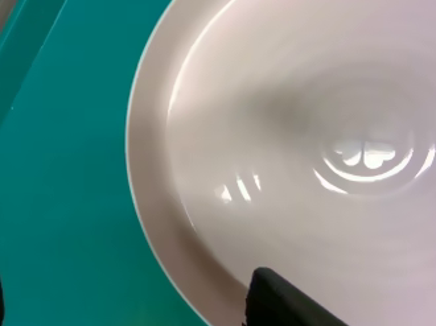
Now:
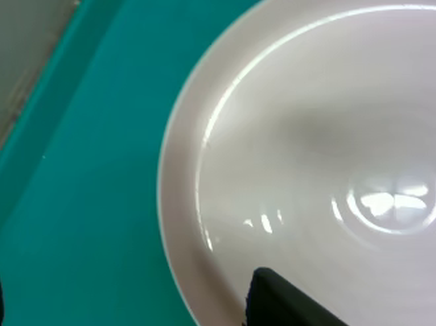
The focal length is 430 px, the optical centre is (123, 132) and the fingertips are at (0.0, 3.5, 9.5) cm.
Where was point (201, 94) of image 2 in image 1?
[168, 57]
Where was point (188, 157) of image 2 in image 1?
[155, 131]
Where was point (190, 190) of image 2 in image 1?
[163, 165]
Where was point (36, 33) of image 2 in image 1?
out of view
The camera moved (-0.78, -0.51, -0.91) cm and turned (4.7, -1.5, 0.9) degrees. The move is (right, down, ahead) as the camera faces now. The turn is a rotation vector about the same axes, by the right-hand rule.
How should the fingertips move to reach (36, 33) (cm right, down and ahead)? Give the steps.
In image 1: out of view, so can't triangulate
Depth by eye: about 23.8 cm
Right of the camera = (x - centre x) * depth / focal length = (36 - 123) * 23.8 / 430 = -4.8 cm
Down from the camera = (y - centre y) * depth / focal length = (33 - 132) * 23.8 / 430 = -5.5 cm
From the fingertips = (right, down, depth) - fingertips = (-4.8, -5.5, 23.8) - (0.0, 3.5, 9.5) = (-4.8, -9.0, 14.3) cm
Is that point where the fingertips would close? no
